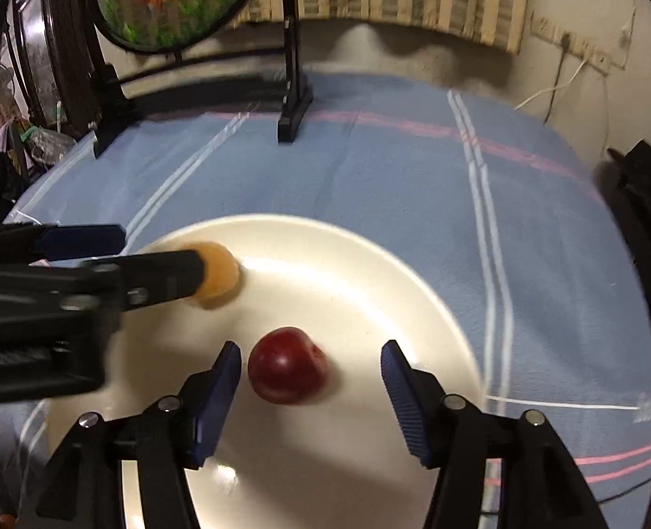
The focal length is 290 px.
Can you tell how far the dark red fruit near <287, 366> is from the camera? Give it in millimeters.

Approx. 125 mm

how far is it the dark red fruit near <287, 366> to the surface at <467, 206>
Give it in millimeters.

Approx. 200 mm

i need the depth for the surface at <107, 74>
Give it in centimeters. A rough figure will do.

Approx. 31 cm

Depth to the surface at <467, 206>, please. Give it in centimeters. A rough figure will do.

Approx. 23 cm

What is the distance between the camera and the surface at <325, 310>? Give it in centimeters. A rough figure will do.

Approx. 17 cm

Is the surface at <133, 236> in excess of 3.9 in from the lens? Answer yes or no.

Yes

